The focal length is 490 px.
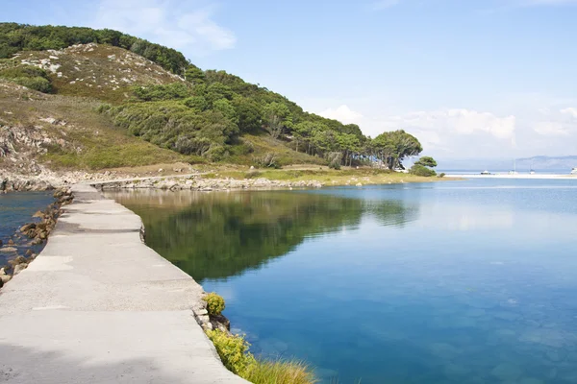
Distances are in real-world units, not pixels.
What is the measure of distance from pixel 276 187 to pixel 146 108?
1073 inches

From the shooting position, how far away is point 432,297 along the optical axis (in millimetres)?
13859

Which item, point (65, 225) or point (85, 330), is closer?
point (85, 330)

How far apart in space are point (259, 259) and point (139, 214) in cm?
1442

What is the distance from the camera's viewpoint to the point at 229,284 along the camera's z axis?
49.0ft

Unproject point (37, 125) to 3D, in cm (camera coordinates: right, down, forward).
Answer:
(-3108, -829, 6116)

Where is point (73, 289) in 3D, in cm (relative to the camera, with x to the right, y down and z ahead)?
(-452, 205, 1036)

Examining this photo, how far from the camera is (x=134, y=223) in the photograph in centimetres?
2112

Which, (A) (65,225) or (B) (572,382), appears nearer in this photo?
(B) (572,382)

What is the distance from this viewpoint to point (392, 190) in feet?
198

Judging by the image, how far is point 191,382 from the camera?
5.65 m

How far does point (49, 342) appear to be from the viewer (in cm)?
704

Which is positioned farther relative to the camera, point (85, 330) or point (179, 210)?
point (179, 210)

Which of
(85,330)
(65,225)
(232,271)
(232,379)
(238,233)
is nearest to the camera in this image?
(232,379)

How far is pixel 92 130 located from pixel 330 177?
33.7m

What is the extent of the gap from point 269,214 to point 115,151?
3776cm

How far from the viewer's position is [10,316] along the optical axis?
8406 mm

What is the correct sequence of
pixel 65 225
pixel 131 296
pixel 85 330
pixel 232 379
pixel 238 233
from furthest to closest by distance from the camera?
1. pixel 238 233
2. pixel 65 225
3. pixel 131 296
4. pixel 85 330
5. pixel 232 379

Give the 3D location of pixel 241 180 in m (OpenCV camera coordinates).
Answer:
(-5.88, -1.40, 62.19)

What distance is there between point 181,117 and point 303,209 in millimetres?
42964

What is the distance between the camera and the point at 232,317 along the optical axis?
11945 millimetres

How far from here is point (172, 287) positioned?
10719 mm

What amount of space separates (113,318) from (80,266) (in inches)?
193
